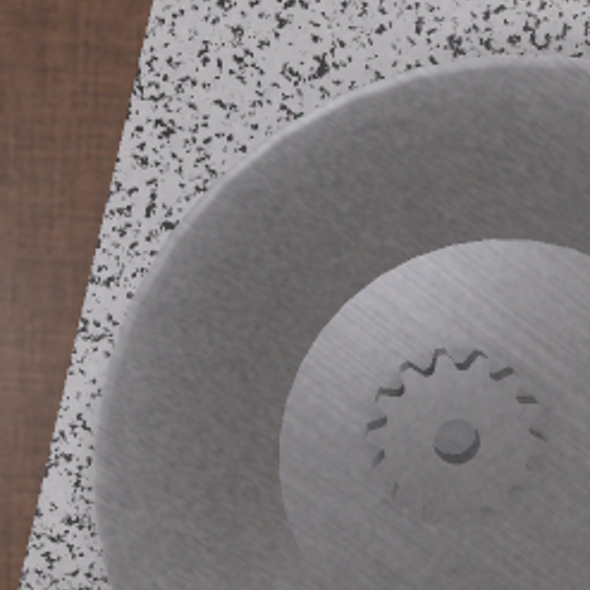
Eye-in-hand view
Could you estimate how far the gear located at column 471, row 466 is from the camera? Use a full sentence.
In camera coordinates, the gear located at column 471, row 466 has a depth of 23 centimeters.
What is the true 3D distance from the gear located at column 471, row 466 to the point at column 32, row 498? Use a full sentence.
The real-world distance between the gear located at column 471, row 466 and the point at column 32, row 498 is approximately 12 centimeters.
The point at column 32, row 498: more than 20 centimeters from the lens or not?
yes
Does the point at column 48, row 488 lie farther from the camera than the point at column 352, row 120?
yes
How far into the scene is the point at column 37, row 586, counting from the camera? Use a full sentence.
The range from the camera to the point at column 37, row 586 is 26 centimeters.
